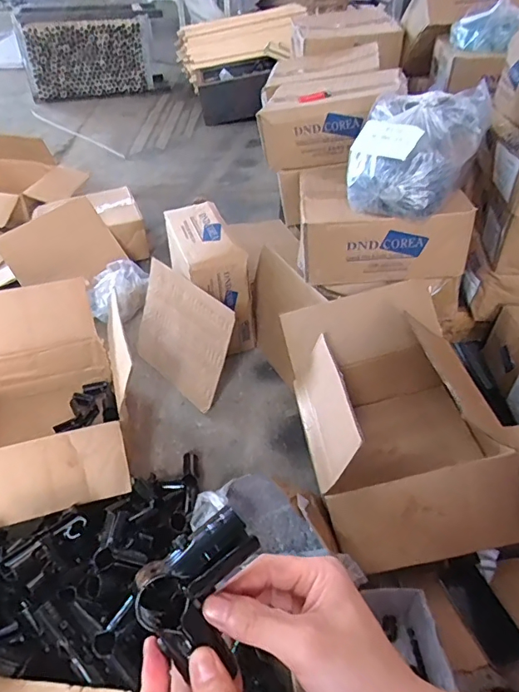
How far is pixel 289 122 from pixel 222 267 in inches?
15.09

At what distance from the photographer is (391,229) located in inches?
35.13

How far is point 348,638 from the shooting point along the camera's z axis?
0.897ft

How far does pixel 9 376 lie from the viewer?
107.7cm

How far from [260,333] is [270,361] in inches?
2.96

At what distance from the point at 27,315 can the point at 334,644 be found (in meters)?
0.97

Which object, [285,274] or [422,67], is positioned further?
[422,67]

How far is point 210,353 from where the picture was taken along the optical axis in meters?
1.02

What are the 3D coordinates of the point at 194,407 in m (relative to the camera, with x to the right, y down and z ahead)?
(-0.151, 0.142, 1.096)

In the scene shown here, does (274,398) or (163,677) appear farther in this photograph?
(274,398)

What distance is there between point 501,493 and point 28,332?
0.97m

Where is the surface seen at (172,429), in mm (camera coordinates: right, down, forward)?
(-192, 185, 1047)

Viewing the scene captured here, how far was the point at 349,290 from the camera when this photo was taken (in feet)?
3.27

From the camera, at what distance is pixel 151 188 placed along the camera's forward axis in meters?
2.04

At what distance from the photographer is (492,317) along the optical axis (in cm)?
103.5

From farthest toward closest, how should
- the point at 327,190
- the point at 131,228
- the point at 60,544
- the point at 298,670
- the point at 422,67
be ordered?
1. the point at 422,67
2. the point at 131,228
3. the point at 327,190
4. the point at 60,544
5. the point at 298,670

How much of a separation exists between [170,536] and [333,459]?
0.28m

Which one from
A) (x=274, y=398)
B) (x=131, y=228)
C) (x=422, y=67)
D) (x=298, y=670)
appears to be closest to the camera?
(x=298, y=670)

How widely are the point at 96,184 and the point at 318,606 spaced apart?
6.905 ft

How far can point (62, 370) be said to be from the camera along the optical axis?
112.5cm

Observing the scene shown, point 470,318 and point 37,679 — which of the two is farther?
point 470,318

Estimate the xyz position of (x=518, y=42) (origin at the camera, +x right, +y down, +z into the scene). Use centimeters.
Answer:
(50.6, -59.2, 92.3)

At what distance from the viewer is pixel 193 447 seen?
1007mm
